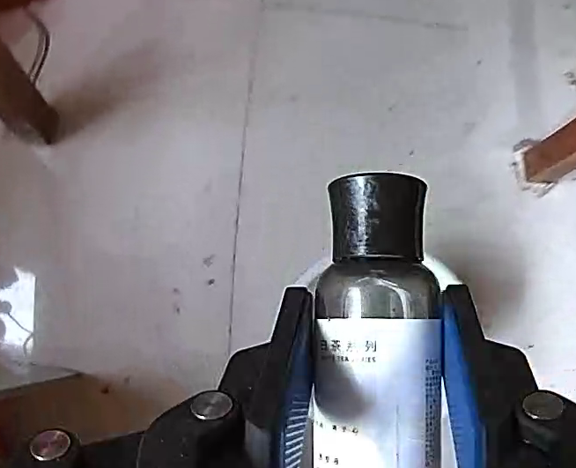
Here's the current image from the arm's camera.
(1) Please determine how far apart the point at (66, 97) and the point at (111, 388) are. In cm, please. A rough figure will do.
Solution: About 37 cm.
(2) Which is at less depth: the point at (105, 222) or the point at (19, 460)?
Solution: The point at (19, 460).
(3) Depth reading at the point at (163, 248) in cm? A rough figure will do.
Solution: About 64 cm.
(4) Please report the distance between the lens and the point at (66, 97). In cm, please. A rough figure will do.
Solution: About 66 cm.
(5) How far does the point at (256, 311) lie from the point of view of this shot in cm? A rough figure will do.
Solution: About 63 cm.
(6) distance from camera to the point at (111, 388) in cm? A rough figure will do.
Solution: About 60 cm.
